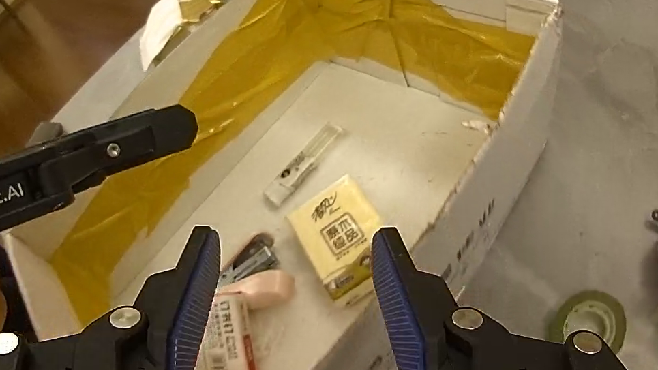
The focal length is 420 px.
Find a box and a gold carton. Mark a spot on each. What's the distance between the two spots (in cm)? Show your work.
Box: at (434, 72), depth ≈ 30.7 cm
Gold carton: at (336, 225), depth ≈ 26.3 cm
Gap in the image plane ≈ 13.2 cm
Depth gap = 30.7 − 26.3 = 4.4 cm
Straight-line distance = √(gap in the image plane² + depth gap²) = √(13.2² + 4.4²) = 13.9 cm
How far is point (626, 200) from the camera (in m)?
0.213
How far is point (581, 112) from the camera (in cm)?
26.7
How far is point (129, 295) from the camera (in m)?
0.316
